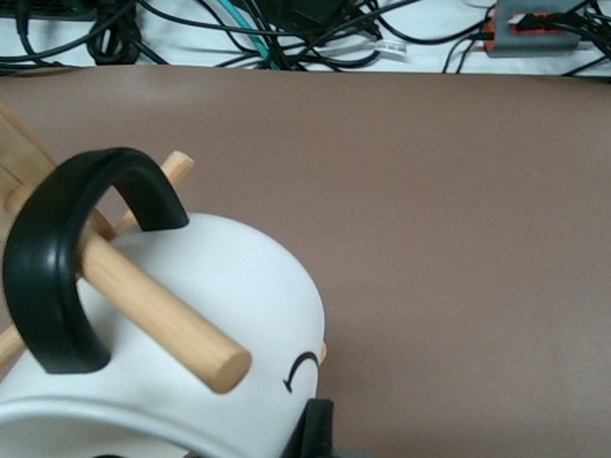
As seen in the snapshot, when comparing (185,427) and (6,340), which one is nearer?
(185,427)

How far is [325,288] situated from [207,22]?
302 millimetres

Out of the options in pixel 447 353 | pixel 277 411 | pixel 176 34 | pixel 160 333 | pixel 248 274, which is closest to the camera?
pixel 160 333

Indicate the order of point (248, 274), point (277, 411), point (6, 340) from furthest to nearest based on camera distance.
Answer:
point (6, 340), point (248, 274), point (277, 411)

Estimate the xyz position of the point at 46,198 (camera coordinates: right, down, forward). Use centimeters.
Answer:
(-5.7, -0.7, 11.7)

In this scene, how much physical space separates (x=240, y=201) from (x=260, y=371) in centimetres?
34.6

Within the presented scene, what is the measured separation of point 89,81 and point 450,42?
0.365 m

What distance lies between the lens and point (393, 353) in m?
0.427

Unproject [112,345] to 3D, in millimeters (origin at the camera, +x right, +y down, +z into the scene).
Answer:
(-46, 28, 126)

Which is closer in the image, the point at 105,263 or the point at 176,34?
the point at 105,263

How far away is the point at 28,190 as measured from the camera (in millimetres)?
129

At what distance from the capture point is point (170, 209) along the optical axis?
6.18 inches

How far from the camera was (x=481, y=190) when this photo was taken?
48.2 centimetres

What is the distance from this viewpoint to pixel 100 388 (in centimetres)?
11.9

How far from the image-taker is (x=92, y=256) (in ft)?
0.386

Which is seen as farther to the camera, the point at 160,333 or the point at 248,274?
the point at 248,274

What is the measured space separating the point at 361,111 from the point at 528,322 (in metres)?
0.248

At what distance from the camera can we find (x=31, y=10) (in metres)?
0.528

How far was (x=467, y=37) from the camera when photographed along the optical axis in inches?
21.71

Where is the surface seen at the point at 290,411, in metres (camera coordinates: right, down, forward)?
(-0.004, 0.048, 0.136)

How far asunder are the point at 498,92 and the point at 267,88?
0.231 metres

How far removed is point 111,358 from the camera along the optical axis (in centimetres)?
12.4

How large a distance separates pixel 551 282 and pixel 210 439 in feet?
1.366
